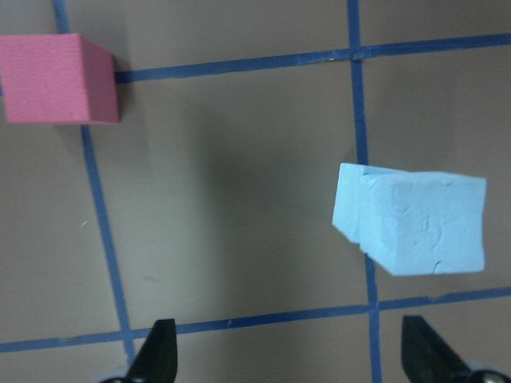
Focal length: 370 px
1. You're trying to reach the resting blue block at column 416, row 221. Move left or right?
Confirmed: right.
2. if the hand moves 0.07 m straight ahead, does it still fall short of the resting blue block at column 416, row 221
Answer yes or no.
Yes
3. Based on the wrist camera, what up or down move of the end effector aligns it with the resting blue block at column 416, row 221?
Jog 0.029 m up.
